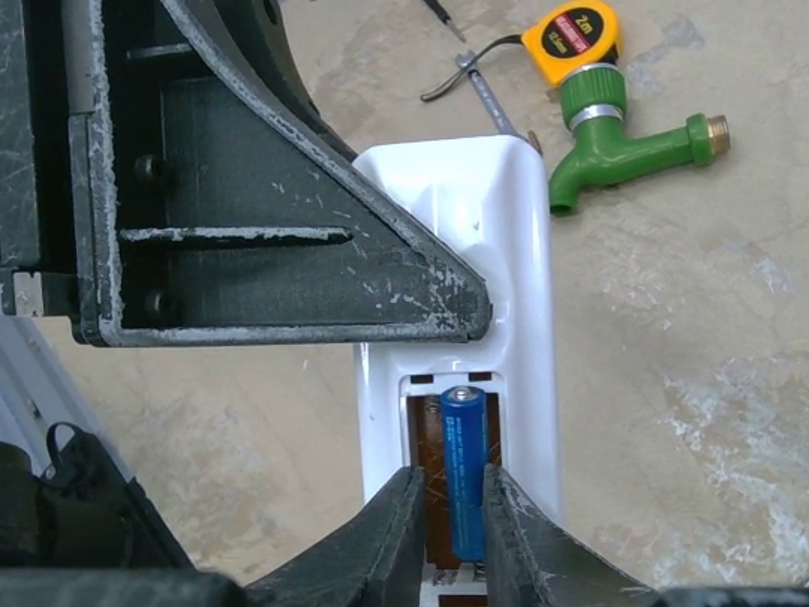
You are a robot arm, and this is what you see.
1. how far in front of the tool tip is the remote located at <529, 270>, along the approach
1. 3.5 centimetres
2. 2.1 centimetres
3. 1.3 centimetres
1.
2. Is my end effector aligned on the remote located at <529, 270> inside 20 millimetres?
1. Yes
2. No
2.
